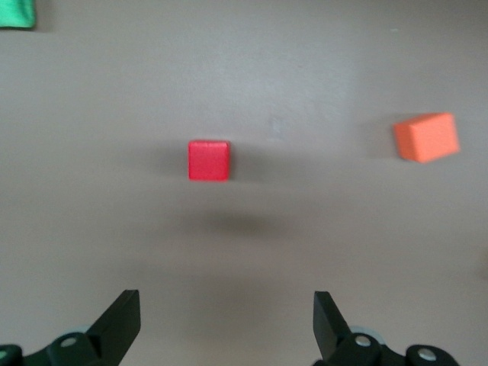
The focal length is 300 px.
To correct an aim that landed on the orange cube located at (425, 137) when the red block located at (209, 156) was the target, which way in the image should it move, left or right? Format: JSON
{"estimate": "left"}
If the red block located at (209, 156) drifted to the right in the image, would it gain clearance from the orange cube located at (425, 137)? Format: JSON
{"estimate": "no"}
